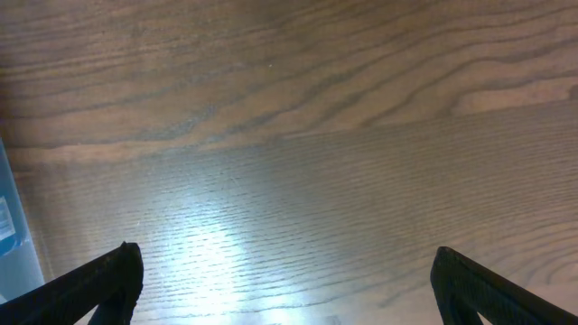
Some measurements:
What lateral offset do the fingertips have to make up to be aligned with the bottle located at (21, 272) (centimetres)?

Close to 23.7 centimetres left.

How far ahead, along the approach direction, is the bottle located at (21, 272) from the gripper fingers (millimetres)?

I'd say 121 millimetres.

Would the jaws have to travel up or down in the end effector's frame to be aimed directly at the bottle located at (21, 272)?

Move the gripper down.

